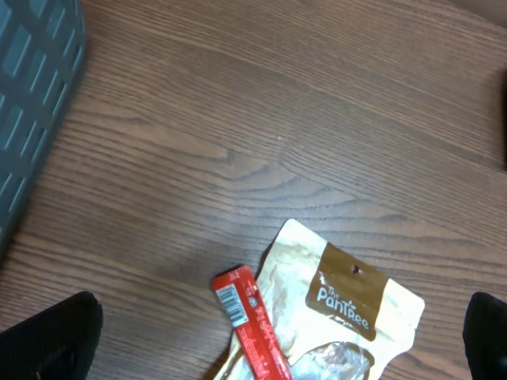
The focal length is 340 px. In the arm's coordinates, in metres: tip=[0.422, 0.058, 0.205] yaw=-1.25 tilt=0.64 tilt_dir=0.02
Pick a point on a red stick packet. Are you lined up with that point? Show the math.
Red stick packet: pixel (235, 284)
Spot straight below the gripper: (223, 265)
Gap right in the image: about 0.009 m
Gap up in the image: about -0.015 m
Image right, in the arm's axes = (cos(yaw), sin(yaw)) = (cos(-1.25), sin(-1.25)) = (0.315, -0.949)
Image up, in the arm's axes = (-sin(yaw), cos(yaw)) = (0.949, 0.315)
Move = gap right * image right + gap up * image up = 0.009 * (0.315, -0.949) + (-0.015) * (0.949, 0.315) = (-0.011, -0.013) m
Goal = tip + move = (0.422, 0.058) + (-0.011, -0.013) = (0.411, 0.045) m
Distance to move = sqrt((-0.011)^2 + (-0.013)^2) = 0.017 m
Lined up (within 0.02 m)? 0.017 < 0.02, so yes
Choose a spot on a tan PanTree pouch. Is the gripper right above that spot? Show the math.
Tan PanTree pouch: pixel (344, 315)
Spot straight below the gripper: (223, 265)
Gap right in the image: about 0.101 m
Gap up in the image: about -0.040 m
Image right, in the arm's axes = (cos(yaw), sin(yaw)) = (cos(-1.25), sin(-1.25)) = (0.315, -0.949)
Image up, in the arm's axes = (-sin(yaw), cos(yaw)) = (0.949, 0.315)
Move = gap right * image right + gap up * image up = 0.101 * (0.315, -0.949) + (-0.040) * (0.949, 0.315) = (-0.006, -0.108) m
Goal = tip + move = (0.422, 0.058) + (-0.006, -0.108) = (0.416, -0.050) m
Distance to move = sqrt((-0.006)^2 + (-0.108)^2) = 0.108 m
Lined up (within 0.02 m)? 0.108 >= 0.02, so no
